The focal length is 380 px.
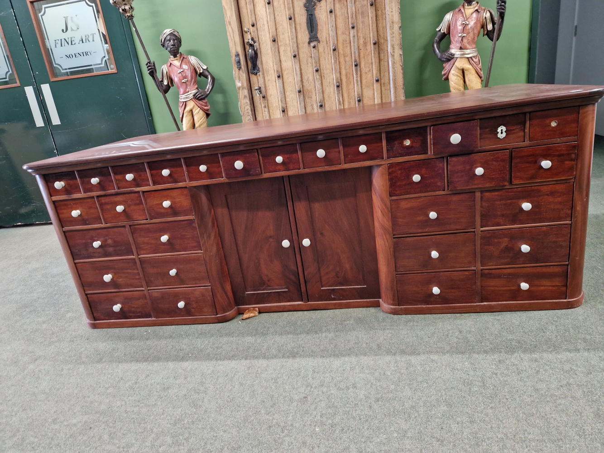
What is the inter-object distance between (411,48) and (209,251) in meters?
2.67

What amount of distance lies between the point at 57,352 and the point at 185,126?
2.22 meters

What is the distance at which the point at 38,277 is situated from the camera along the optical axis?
2.85m

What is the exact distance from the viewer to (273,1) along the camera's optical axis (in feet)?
10.7

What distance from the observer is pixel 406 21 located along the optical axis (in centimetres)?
330

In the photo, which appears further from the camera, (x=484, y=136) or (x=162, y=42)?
(x=162, y=42)

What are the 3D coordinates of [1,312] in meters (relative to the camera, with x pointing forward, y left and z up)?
(2.40, 1.89, -0.54)

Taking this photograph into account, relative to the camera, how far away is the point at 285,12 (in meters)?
3.29

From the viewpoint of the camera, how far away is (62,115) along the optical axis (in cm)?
389

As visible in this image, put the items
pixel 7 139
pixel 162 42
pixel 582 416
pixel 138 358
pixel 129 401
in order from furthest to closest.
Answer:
1. pixel 7 139
2. pixel 162 42
3. pixel 138 358
4. pixel 129 401
5. pixel 582 416

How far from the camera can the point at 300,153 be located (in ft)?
5.38

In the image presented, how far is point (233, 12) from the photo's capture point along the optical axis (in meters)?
3.29

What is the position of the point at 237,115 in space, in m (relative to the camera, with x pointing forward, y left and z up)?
(3.76, 0.63, 1.09)

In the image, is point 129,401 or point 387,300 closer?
point 129,401

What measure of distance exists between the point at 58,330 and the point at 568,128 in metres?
2.63

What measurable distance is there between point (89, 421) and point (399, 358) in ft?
3.96

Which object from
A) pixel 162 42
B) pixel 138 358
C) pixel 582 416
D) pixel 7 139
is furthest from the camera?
pixel 7 139

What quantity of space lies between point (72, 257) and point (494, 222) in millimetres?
2039

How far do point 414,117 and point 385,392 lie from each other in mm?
1043

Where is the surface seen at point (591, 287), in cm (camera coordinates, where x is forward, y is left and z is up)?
(182, -138, -29)

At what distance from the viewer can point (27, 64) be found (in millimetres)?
3754

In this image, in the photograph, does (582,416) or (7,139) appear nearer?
(582,416)

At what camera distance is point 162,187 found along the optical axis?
1.78m
